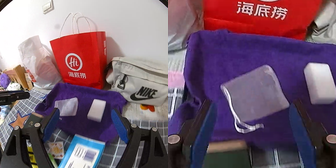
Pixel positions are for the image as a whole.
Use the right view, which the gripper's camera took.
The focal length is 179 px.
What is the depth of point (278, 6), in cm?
32.4
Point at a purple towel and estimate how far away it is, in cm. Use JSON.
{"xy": [261, 58], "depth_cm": 36.8}
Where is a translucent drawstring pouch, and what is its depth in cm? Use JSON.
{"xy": [256, 93], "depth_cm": 31.1}
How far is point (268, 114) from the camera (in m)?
0.293
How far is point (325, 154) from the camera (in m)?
0.068
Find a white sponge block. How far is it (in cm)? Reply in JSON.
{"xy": [321, 84], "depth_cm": 32.2}
